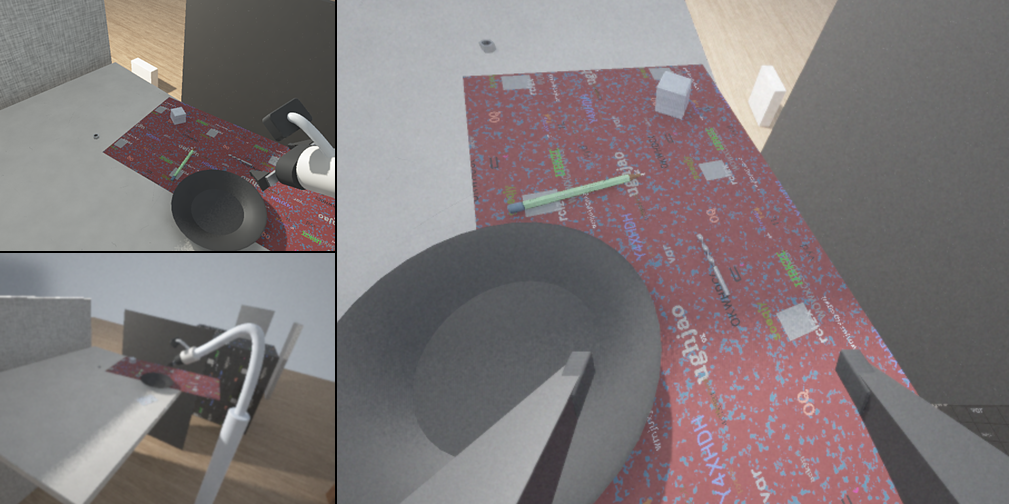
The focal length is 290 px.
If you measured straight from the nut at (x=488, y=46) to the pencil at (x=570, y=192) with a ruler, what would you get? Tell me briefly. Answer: It's about 218 millimeters.
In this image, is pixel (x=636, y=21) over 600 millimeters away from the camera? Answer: no
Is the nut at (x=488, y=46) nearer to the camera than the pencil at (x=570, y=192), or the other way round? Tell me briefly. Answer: Looks like the pencil.
